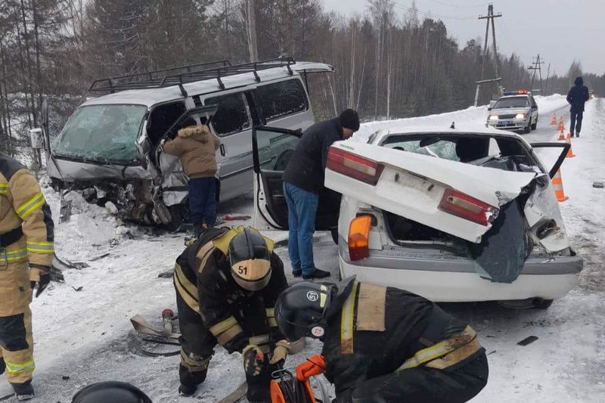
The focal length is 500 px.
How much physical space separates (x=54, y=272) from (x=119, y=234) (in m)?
1.32

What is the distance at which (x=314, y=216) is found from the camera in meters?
4.85

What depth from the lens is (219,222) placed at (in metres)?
7.34

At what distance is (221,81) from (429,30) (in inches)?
2388

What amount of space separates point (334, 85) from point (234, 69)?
30.1m

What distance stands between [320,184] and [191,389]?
227 cm

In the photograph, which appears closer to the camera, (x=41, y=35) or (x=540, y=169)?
(x=540, y=169)

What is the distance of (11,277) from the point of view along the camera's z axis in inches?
128

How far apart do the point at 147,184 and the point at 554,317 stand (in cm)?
494

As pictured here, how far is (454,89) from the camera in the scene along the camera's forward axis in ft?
184

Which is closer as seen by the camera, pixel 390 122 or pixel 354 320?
pixel 354 320

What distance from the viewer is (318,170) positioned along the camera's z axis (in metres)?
4.78

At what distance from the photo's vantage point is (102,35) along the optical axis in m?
21.7

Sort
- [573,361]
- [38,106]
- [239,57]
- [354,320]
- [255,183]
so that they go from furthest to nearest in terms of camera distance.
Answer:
1. [239,57]
2. [38,106]
3. [255,183]
4. [573,361]
5. [354,320]

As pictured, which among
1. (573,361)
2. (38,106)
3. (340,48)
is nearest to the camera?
(573,361)

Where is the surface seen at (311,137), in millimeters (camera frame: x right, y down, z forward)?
(91, -611, 4801)

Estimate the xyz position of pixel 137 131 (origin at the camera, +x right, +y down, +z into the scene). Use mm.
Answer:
(-2210, -940, 6672)

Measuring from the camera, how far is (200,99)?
716 centimetres

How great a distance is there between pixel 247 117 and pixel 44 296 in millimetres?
4046

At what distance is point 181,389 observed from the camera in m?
3.23

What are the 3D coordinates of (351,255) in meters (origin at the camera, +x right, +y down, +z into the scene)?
(0.34, 0.38, 3.48)

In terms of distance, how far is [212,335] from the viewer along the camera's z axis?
3.14 meters

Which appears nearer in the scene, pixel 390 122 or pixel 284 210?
pixel 284 210
